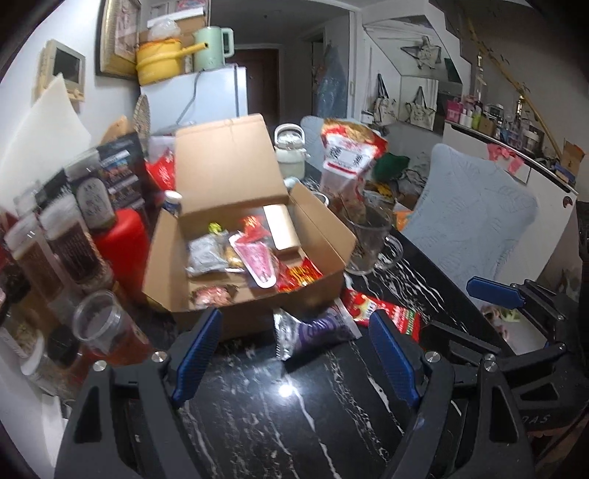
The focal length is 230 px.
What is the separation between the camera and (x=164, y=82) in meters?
0.68

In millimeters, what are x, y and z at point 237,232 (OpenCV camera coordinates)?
(-113, -34, 450)

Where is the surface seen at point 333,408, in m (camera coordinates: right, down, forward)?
(0.049, 0.193, 0.221)

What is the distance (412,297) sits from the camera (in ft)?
1.16

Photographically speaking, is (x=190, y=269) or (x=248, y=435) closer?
(x=248, y=435)

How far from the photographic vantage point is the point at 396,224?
148.5 cm

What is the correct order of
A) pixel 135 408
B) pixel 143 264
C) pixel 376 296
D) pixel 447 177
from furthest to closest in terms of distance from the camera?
pixel 447 177
pixel 376 296
pixel 143 264
pixel 135 408

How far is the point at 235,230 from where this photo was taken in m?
0.46

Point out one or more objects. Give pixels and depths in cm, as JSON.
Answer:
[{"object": "cardboard box", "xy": [257, 310], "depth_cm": 26.8}, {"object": "pink wrapper", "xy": [257, 262], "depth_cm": 35.7}, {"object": "pale rectangular box", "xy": [282, 230], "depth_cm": 42.3}, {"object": "red-and-yellow pack", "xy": [299, 274], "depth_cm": 35.6}, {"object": "silver packet", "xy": [205, 253], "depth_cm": 37.5}, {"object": "black marble table", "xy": [294, 423], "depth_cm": 20.7}]

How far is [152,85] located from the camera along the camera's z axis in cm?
66.5

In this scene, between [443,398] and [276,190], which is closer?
[443,398]

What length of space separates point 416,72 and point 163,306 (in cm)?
280.3

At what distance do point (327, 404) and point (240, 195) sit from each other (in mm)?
390

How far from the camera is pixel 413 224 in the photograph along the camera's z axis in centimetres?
74.1

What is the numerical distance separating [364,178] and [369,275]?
225 millimetres

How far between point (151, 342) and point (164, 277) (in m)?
0.12

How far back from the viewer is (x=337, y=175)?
1.567 ft

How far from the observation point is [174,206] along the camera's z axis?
38.7 centimetres
